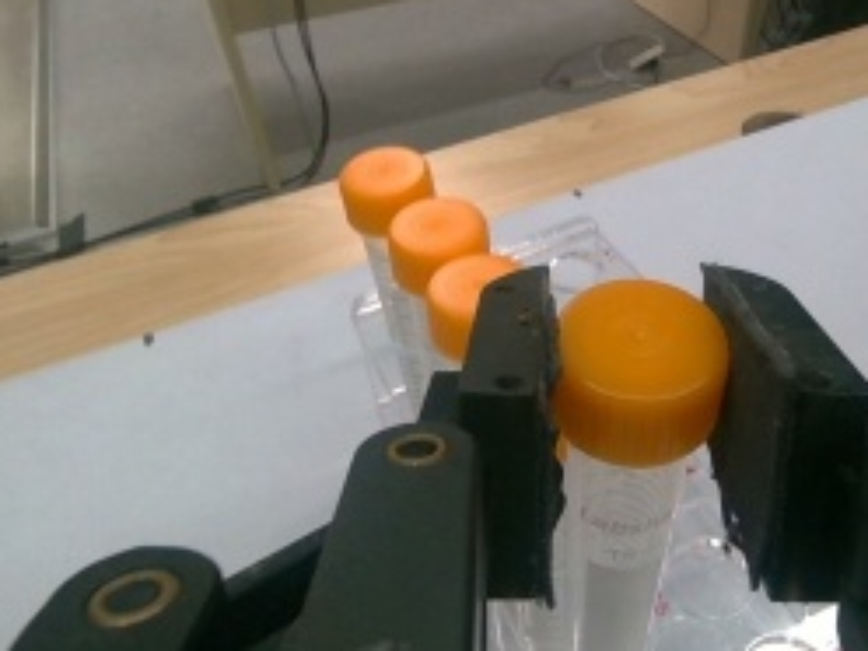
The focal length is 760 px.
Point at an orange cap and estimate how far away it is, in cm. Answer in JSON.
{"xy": [386, 173], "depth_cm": 17.0}
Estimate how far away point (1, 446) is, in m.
0.269
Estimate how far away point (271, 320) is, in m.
0.313
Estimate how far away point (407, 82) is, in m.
1.895
